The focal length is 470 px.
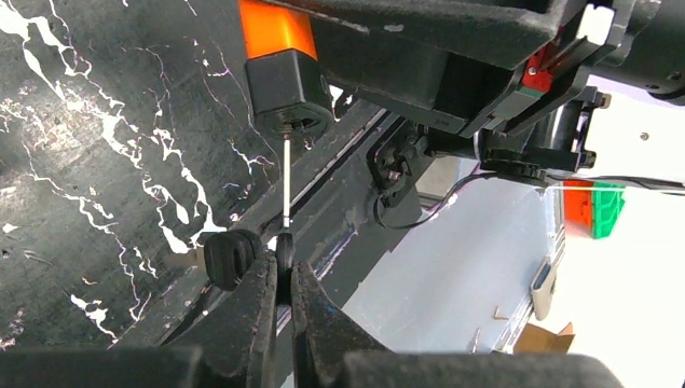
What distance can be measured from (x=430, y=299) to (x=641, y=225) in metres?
2.737

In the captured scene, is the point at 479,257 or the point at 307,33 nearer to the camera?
the point at 307,33

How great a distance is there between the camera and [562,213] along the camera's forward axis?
921mm

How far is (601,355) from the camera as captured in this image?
2.307 metres

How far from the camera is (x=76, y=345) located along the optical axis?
9.85 inches

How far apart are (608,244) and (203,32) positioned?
9.828ft

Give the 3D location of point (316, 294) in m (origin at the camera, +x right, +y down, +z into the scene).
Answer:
(-0.006, 0.024, 0.109)

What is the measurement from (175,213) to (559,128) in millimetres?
302

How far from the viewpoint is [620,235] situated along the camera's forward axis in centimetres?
281.6

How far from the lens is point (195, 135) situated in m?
0.289

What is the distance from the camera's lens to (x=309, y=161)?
0.377 metres

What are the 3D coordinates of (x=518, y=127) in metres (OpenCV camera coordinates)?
(0.060, -0.023, 0.168)

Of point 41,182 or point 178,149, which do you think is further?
point 178,149

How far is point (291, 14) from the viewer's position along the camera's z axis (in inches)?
5.15

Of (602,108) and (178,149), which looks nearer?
(178,149)

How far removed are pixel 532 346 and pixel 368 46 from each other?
89.02 inches

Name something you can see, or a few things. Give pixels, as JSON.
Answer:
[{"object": "key", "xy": [287, 188]}]

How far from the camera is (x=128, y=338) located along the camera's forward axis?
0.276 meters
